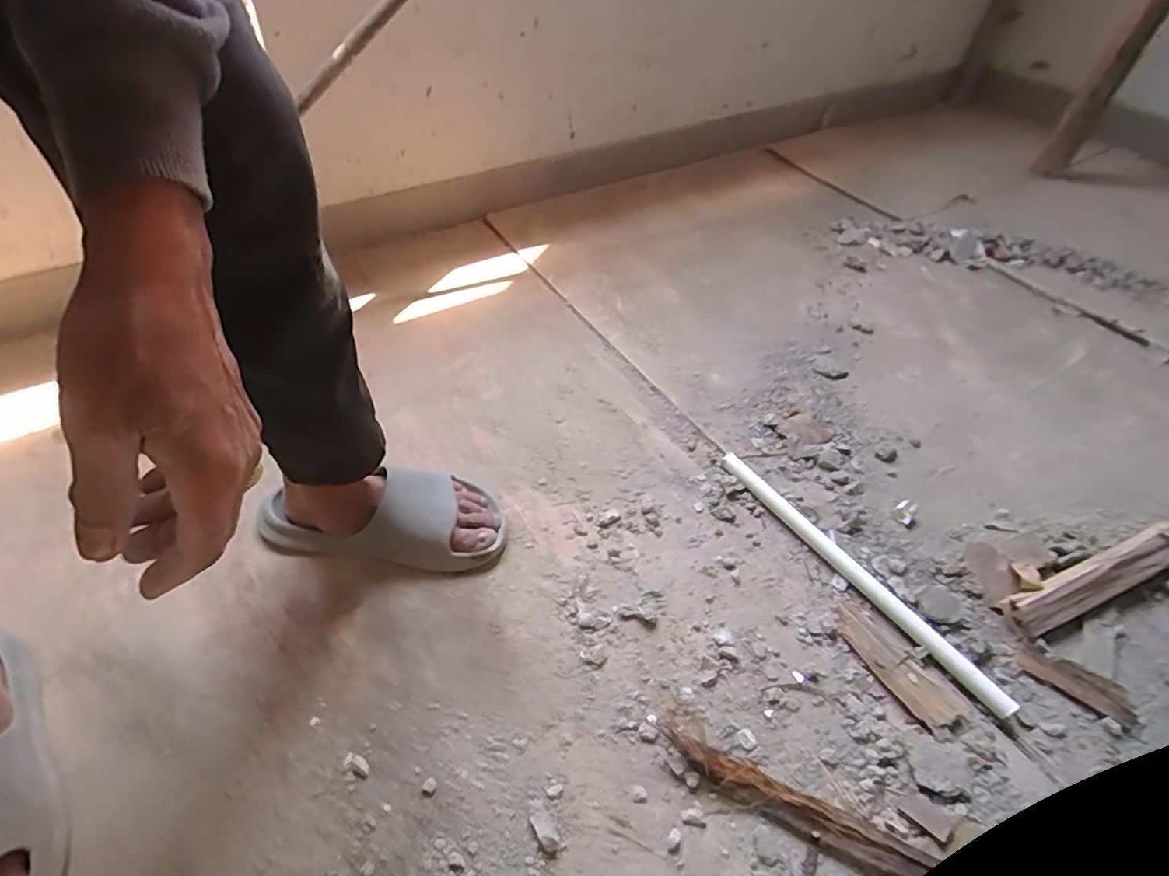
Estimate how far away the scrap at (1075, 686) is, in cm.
54.6
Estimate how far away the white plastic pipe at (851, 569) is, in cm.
63.0
